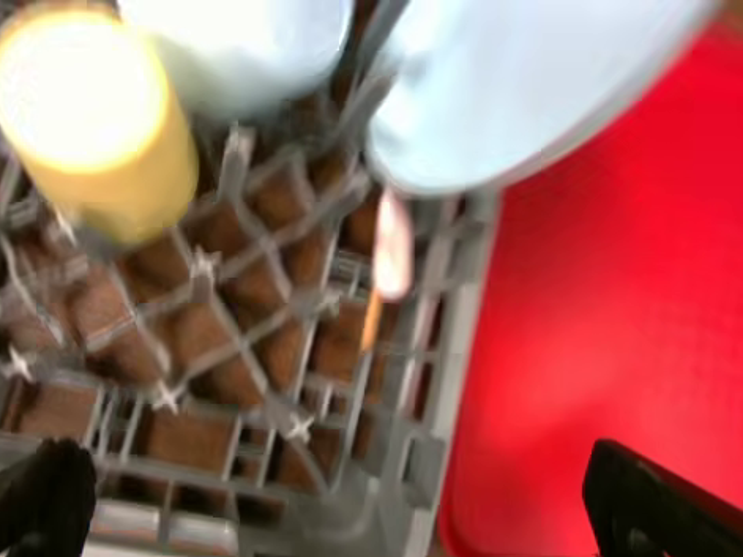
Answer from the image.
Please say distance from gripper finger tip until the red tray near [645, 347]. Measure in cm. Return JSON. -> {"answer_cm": 34.3}
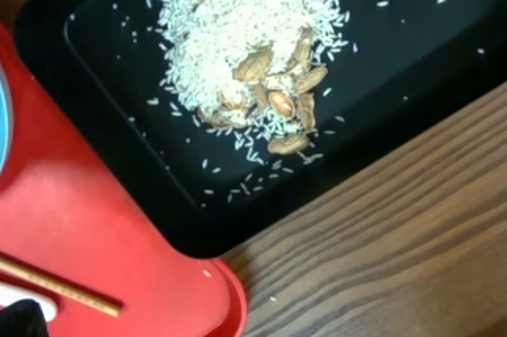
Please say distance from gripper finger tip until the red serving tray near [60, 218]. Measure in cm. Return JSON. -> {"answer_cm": 31.6}
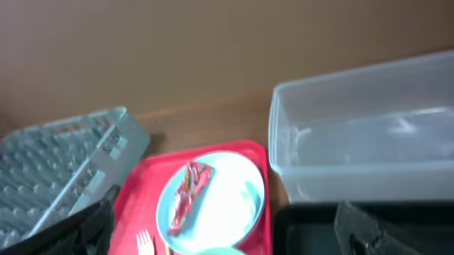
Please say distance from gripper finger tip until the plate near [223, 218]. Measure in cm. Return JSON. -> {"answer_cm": 27.7}
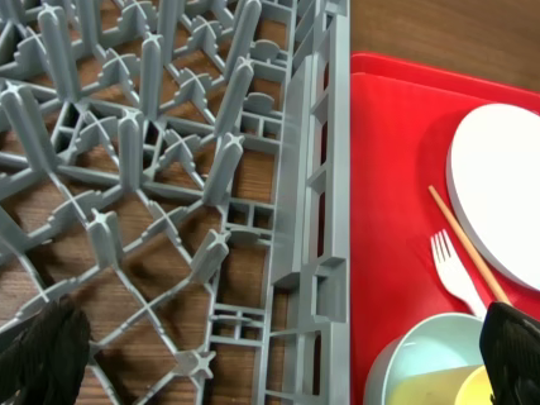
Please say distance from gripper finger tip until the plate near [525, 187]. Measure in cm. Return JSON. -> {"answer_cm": 37.2}
